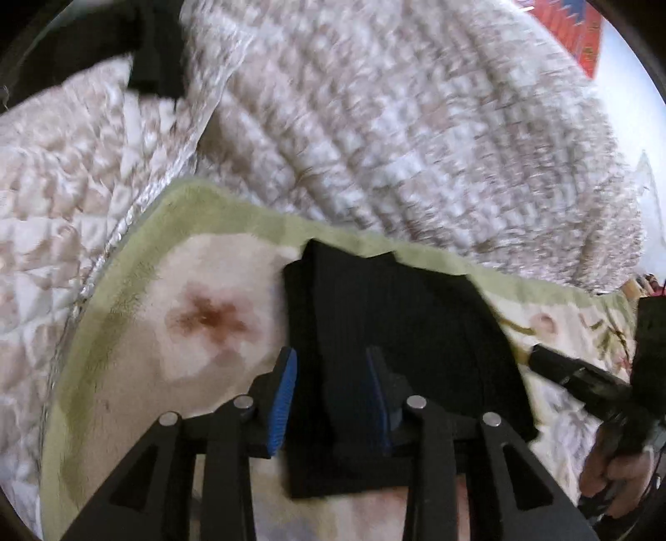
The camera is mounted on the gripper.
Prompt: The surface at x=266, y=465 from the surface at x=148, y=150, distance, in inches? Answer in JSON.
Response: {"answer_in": 11.6}

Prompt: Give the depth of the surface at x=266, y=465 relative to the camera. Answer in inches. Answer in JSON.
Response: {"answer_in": 4.9}

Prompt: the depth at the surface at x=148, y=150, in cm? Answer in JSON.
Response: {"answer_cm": 18.6}

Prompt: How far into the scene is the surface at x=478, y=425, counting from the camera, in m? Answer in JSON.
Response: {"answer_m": 0.063}

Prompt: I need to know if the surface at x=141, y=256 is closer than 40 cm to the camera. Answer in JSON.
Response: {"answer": true}

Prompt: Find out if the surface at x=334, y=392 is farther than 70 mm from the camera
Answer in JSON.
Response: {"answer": true}

